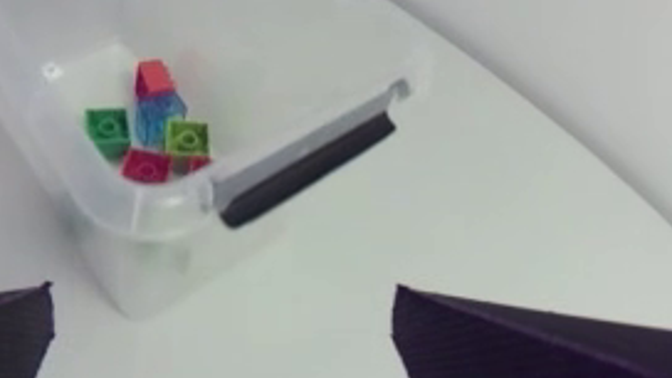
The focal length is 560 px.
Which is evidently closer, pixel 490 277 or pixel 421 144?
pixel 490 277

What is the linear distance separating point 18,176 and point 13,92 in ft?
0.609

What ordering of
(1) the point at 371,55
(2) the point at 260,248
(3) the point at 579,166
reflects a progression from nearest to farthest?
(1) the point at 371,55, (2) the point at 260,248, (3) the point at 579,166

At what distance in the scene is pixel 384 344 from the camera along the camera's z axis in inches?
14.79

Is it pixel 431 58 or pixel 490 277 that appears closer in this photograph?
pixel 431 58

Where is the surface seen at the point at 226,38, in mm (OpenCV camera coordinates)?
(-75, -105, 377)

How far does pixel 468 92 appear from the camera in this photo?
0.576 meters

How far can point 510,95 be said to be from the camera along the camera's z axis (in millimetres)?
601

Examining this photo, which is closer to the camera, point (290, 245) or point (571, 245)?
point (290, 245)

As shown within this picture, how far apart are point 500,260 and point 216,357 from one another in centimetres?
24.8

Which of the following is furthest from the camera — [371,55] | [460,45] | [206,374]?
[460,45]

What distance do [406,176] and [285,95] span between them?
156 mm

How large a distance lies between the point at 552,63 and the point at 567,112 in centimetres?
6.0

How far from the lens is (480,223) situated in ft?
1.545

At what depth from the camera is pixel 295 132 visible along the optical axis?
0.723ft

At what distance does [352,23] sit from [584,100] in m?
0.387

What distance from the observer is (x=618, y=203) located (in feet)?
1.837

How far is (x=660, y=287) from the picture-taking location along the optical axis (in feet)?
1.667

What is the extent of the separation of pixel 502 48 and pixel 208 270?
424mm

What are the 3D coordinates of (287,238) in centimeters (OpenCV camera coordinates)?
(-3.4, 3.5, 40.0)

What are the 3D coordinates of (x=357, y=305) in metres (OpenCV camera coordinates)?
(0.016, 0.081, 0.387)

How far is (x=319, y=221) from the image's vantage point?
418 millimetres

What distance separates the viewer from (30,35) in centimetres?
37.9
